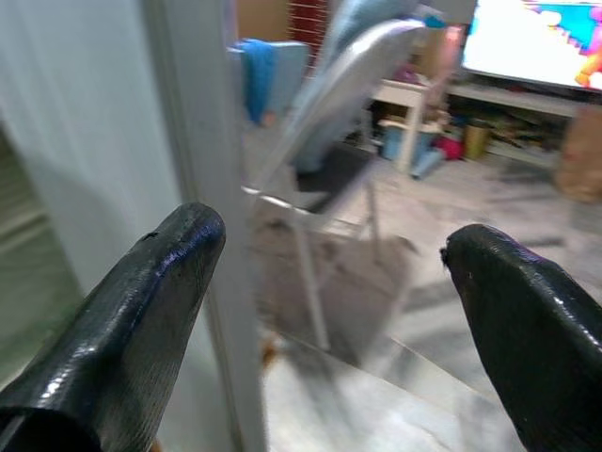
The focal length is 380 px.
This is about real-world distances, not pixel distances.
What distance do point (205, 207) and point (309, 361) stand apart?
92.4 cm

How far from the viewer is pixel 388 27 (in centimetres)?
64.2

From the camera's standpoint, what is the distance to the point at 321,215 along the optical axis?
0.82m

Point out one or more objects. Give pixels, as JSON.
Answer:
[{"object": "grey folding chair", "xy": [329, 114]}]

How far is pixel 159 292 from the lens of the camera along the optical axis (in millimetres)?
65

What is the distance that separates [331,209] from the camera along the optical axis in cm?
83.6

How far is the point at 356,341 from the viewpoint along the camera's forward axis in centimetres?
101.4

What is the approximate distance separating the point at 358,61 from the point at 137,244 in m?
0.62

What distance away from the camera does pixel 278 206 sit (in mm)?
822

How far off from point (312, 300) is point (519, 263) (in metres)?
0.84

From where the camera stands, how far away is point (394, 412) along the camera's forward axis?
0.87 m

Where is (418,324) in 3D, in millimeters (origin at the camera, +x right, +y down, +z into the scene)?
(326, 285, 1066)

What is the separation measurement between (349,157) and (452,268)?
903 mm

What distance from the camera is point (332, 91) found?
64.2 cm

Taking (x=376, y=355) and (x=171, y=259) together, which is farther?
(x=376, y=355)

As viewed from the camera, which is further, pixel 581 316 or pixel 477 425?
pixel 477 425

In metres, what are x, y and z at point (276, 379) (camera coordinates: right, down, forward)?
(-0.063, 0.381, 0.919)

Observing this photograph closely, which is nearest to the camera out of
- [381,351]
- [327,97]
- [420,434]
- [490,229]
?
[490,229]
